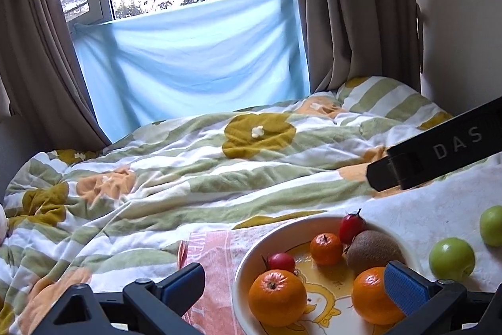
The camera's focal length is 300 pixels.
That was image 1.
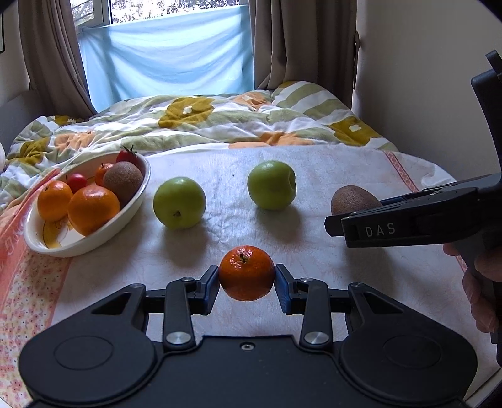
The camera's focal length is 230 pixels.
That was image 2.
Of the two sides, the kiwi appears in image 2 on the right.
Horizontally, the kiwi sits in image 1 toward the right.
